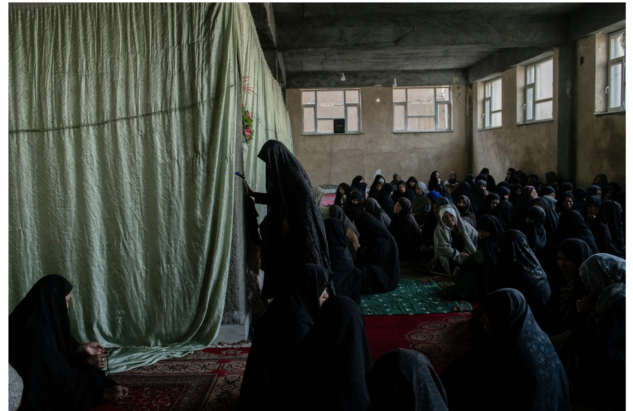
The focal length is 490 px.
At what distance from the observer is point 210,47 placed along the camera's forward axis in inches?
123

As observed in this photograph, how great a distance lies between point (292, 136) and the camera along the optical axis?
47.1ft

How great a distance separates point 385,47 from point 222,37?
6.70 meters

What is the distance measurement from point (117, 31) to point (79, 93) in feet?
1.49

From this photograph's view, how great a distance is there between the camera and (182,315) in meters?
3.28

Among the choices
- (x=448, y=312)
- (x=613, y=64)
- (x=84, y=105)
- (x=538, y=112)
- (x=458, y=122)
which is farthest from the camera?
(x=458, y=122)

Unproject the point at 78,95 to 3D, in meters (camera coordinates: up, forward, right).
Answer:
(0.69, 3.12, -1.50)

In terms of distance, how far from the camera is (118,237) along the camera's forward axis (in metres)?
3.19

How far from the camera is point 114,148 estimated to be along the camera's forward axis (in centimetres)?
314

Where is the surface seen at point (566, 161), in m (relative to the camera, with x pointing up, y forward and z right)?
(0.85, 9.52, 4.82)

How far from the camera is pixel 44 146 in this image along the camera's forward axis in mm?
3131

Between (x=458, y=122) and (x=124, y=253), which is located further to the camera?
(x=458, y=122)

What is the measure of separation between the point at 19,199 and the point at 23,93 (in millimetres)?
667

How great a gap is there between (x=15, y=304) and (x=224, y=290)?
134 cm

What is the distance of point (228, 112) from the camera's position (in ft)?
10.3

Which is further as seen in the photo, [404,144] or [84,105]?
[404,144]

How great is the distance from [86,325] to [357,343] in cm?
210

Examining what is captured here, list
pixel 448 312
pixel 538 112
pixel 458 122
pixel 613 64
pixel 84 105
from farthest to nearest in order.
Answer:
pixel 458 122 → pixel 538 112 → pixel 613 64 → pixel 448 312 → pixel 84 105

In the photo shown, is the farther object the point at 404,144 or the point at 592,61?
the point at 404,144

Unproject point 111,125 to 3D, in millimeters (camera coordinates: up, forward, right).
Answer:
(504, 3133, -1304)

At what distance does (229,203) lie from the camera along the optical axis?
3.20 meters

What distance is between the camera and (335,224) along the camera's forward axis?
163 inches

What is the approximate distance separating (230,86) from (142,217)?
1014mm
